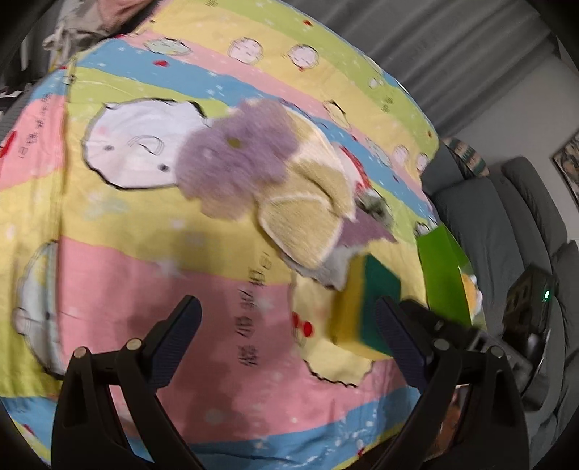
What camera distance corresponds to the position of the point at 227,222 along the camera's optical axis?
0.610 ft

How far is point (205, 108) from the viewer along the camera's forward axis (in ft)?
0.771

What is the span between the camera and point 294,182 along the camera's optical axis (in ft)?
0.627

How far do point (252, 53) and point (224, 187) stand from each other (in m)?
0.430

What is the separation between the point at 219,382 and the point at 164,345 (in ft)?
0.229

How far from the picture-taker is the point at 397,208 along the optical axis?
42.3cm

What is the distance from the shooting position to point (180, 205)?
0.546 ft

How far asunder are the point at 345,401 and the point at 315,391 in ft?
0.113

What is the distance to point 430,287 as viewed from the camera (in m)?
0.330

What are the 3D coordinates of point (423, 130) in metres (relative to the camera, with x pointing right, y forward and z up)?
(0.469, 0.611, 0.375)

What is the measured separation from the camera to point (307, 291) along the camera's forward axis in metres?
0.196

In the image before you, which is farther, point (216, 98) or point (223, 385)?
point (216, 98)

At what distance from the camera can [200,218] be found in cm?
17.3

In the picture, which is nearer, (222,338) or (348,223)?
(222,338)

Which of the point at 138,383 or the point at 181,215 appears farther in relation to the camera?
the point at 181,215

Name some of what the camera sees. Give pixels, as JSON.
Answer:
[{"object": "purple mesh pouf", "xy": [235, 159]}]

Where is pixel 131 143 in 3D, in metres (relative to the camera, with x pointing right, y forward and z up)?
(-0.150, 0.157, 0.089)

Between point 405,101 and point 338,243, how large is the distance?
0.656 meters
